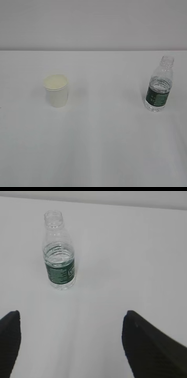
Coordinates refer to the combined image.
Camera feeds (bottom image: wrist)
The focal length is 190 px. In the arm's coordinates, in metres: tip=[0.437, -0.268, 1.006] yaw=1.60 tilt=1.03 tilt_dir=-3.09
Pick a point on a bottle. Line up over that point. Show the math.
Bottle: at (59, 252)
Where the gripper would land: (72, 374)
Gap right in the picture ≈ -0.021 m
Gap up in the picture ≈ 0.187 m
Picture right, in the arm's axes = (cos(yaw), sin(yaw)) = (cos(1.60), sin(1.60)) = (-0.029, 1.000)
Picture up, in the arm's axes = (-sin(yaw), cos(yaw)) = (-1.000, -0.029)
Move = gap right · picture right + gap up · picture up = -0.021 · (-0.029, 1.000) + 0.187 · (-1.000, -0.029) = (-0.186, -0.026) m
Goal = tip + move = (0.437, -0.268) + (-0.186, -0.026) = (0.251, -0.294) m
Distance to move = √((-0.186)² + (-0.026)²) = 0.188 m
Lined up before the move (within 0.02 m)? 0.188 ≥ 0.02, so no
